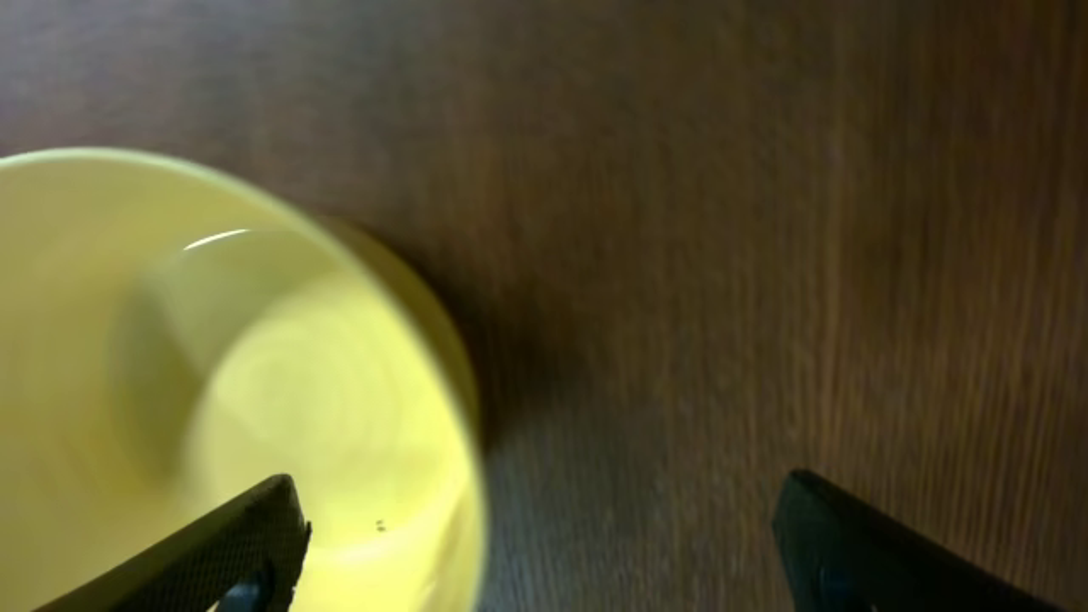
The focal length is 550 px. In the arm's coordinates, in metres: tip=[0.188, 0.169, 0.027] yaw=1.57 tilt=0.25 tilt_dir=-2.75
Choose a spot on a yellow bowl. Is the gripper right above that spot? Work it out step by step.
Yellow bowl: pixel (232, 351)
Going straight down, the gripper lands at: (559, 405)
Error right in the picture ≈ -0.084 m
Error up in the picture ≈ 0.011 m
Picture right, in the arm's axes = (cos(yaw), sin(yaw)) = (cos(1.57), sin(1.57)) = (0.001, 1.000)
Picture up, in the arm's axes = (-sin(yaw), cos(yaw)) = (-1.000, 0.001)
Move = error right * picture right + error up * picture up = -0.084 * (0.001, 1.000) + 0.011 * (-1.000, 0.001) = (-0.011, -0.084) m
New position = tip + move = (0.188, 0.169) + (-0.011, -0.084) = (0.177, 0.085) m
Distance to move = sqrt((-0.011)^2 + (-0.084)^2) = 0.085 m
Lined up (within 0.02 m)? 0.085 >= 0.02, so no
